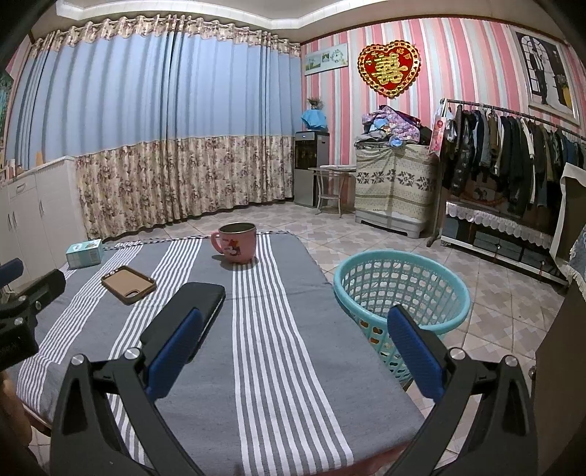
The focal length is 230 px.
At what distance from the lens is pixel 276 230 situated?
6.903ft

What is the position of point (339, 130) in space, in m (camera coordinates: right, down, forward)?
(0.591, -1.434, 2.668)

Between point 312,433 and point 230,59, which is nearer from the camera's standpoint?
point 312,433

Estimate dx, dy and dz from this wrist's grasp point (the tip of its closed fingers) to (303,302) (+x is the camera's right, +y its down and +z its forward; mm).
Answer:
(14, 58, 204)

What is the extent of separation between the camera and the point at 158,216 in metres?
2.138

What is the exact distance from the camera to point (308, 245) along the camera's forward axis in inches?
69.69

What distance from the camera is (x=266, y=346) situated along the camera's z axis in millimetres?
246

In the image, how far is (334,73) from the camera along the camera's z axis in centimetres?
239.6

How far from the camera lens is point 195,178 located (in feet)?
7.645

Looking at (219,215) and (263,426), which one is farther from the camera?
(219,215)

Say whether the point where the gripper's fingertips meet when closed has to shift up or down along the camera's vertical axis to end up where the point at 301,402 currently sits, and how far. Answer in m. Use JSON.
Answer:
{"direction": "down", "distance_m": 0.116}

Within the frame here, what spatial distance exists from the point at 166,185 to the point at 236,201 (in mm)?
943

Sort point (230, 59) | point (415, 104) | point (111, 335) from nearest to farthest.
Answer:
point (111, 335)
point (415, 104)
point (230, 59)

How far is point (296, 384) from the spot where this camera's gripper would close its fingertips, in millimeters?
126

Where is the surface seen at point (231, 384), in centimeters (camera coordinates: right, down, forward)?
(-6.3, 14.6, 19.0)

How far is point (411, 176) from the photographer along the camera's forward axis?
5.750ft

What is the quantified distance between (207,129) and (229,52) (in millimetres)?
1111

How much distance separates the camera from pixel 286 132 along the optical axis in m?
2.895

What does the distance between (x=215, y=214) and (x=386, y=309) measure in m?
2.522

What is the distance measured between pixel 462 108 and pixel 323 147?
6.046 ft

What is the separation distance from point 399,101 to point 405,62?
0.529 meters

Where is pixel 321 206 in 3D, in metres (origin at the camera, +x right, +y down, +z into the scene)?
(0.346, -0.437, 2.880)

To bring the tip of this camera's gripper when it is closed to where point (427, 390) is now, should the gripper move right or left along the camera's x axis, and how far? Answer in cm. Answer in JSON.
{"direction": "right", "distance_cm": 4.9}

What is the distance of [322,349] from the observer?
0.242 metres

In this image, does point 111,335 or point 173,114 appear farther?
point 173,114

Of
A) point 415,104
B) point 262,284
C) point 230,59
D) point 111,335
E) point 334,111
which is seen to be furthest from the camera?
point 334,111

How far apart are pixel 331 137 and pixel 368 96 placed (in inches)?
30.94
